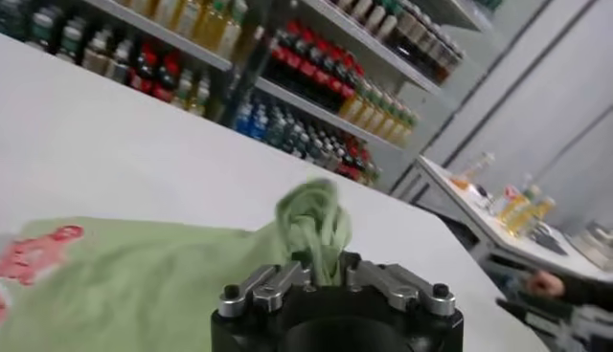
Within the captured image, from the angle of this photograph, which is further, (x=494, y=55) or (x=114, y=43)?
(x=494, y=55)

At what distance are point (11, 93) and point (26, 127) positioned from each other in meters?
0.06

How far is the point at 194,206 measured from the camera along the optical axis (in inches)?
14.56

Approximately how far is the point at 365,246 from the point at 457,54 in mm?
1338

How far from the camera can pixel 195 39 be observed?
1.12 meters

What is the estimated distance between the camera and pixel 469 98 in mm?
1490

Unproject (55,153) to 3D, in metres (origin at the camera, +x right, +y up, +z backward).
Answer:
(-0.249, 0.027, -0.310)

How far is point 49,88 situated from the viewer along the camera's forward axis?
37.6cm

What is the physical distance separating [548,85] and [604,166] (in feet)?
5.41

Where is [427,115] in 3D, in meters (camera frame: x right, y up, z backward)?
(0.628, 0.342, -1.636)

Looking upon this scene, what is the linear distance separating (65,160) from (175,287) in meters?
0.17

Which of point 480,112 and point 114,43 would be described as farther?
point 480,112

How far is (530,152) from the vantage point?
297.5 cm

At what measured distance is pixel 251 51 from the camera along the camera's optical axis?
1095 millimetres

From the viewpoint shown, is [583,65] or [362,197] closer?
[362,197]

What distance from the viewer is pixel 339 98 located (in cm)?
142.8

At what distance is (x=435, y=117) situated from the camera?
5.239 ft

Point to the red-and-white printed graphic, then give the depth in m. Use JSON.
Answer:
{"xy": [38, 253], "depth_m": 0.233}
